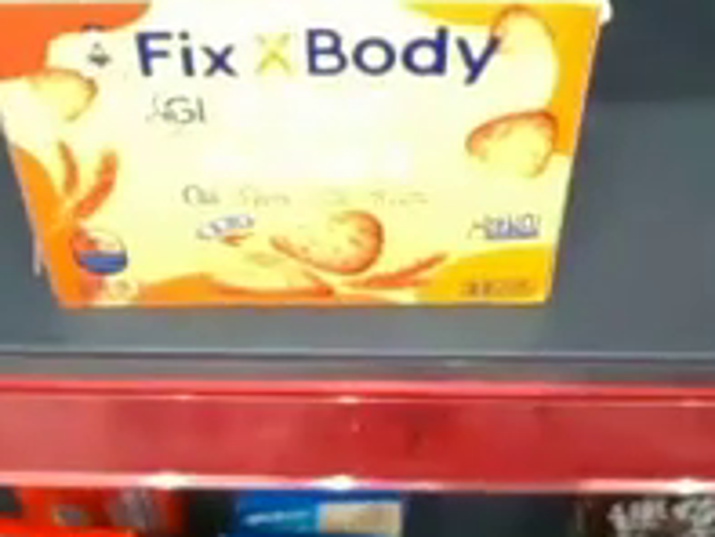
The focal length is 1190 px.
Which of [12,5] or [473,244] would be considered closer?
[12,5]

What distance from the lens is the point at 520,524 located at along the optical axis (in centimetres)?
83.6

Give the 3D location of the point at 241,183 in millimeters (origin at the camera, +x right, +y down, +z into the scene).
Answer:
(-37, -26, 377)

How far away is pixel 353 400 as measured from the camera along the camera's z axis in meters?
0.410

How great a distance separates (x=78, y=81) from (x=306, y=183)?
0.250ft

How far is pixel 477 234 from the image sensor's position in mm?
396

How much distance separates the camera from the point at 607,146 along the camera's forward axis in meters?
0.480

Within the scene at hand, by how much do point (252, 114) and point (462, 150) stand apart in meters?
0.064

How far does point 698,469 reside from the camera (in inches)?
16.63

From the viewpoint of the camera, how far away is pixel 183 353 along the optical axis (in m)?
0.415

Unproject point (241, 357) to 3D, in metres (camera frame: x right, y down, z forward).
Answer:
(-0.041, 0.030, 0.415)

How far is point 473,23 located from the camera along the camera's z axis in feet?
1.081

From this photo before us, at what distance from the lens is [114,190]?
37.9cm

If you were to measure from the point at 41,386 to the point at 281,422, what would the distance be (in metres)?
0.082

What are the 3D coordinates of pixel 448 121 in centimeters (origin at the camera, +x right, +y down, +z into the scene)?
(2.5, -4.2, 35.6)

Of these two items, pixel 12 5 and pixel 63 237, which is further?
pixel 63 237

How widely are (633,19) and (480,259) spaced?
7.18 inches

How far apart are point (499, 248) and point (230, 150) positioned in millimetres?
97

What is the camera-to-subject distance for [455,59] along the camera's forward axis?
13.32 inches

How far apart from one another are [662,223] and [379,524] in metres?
0.309
